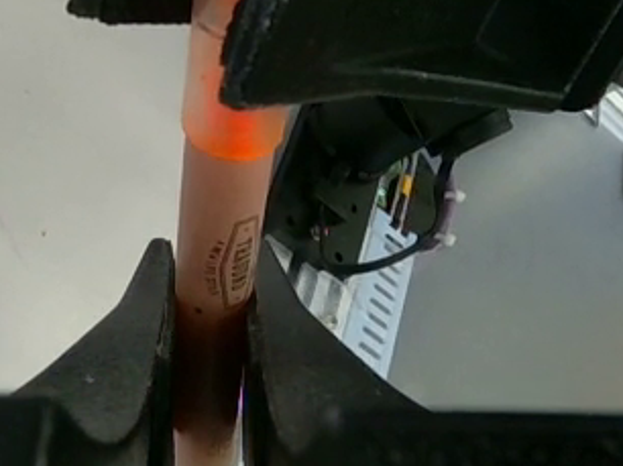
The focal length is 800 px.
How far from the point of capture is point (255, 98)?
0.241ft

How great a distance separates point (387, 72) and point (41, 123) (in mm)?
345

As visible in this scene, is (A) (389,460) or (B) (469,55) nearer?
(A) (389,460)

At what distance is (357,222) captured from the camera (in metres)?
0.52

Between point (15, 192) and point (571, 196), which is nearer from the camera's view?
point (15, 192)

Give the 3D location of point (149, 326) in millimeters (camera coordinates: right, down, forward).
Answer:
(-21, 12, 101)

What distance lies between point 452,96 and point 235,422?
61 mm

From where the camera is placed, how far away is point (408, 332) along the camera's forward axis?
20.86 inches

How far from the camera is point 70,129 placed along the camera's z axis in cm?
41.4

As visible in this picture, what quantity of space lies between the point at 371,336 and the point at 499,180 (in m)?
0.22

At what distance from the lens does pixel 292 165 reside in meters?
0.49

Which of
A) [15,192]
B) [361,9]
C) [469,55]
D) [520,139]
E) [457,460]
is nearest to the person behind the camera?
[457,460]

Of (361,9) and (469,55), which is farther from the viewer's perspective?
(469,55)

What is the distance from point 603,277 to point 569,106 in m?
0.61

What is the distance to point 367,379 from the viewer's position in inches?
3.44

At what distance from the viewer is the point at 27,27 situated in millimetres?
416

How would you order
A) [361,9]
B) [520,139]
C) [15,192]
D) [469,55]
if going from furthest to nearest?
1. [520,139]
2. [15,192]
3. [469,55]
4. [361,9]

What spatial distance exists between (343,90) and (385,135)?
0.40 m

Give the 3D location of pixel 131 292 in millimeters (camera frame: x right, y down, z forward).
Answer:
(-26, 8, 114)

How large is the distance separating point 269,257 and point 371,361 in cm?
37.3

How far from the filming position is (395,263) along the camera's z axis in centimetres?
54.1

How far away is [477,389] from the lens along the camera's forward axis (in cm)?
55.6

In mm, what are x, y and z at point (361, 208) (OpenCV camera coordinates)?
(31, -16, 524)
